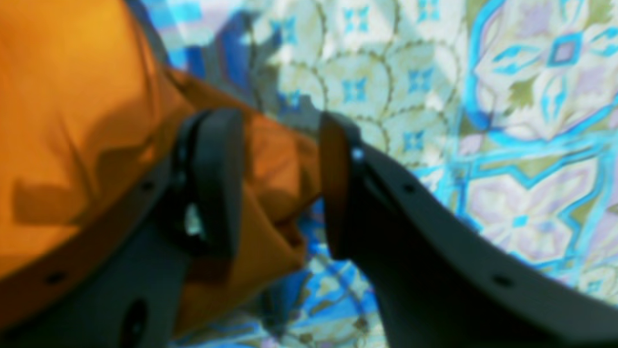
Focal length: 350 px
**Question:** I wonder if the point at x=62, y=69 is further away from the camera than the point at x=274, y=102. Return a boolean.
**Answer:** False

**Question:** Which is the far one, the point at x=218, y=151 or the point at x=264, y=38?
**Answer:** I think the point at x=264, y=38.

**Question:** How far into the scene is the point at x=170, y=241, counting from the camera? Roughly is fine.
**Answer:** Depth: 8 centimeters.

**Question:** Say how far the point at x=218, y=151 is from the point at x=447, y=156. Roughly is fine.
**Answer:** About 12 centimeters.

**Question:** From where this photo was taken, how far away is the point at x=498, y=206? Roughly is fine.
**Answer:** About 19 centimeters from the camera.

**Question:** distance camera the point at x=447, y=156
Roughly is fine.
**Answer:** I'd estimate 17 centimeters.

